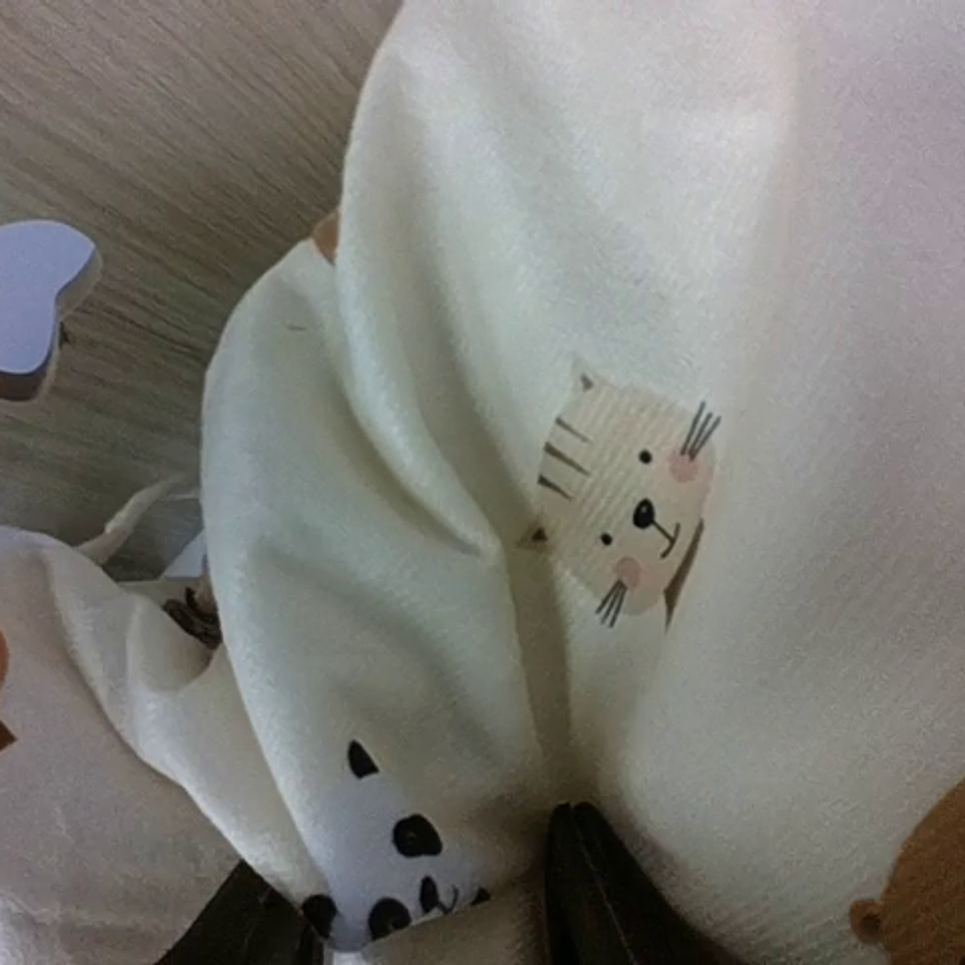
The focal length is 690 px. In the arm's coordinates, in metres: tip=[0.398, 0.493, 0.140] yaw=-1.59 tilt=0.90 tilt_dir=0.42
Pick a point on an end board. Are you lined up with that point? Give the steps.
End board: pixel (155, 121)
Spot straight below the gripper: (438, 836)
Offset right in the picture ~ -0.046 m
Offset up in the picture ~ 0.134 m
Picture right, in the arm's axes = (cos(yaw), sin(yaw)) = (cos(-1.59), sin(-1.59)) = (-0.019, -1.000)
Picture up, in the arm's axes = (-sin(yaw), cos(yaw)) = (1.000, -0.019)
Move = offset right * picture right + offset up * picture up = -0.046 * (-0.019, -1.000) + 0.134 * (1.000, -0.019) = (0.135, 0.043) m
New position = tip + move = (0.398, 0.493) + (0.135, 0.043) = (0.533, 0.536) m
Distance to move = sqrt(0.135**2 + 0.043**2) = 0.142 m
Lined up (within 0.02 m)? 0.142 >= 0.02, so no
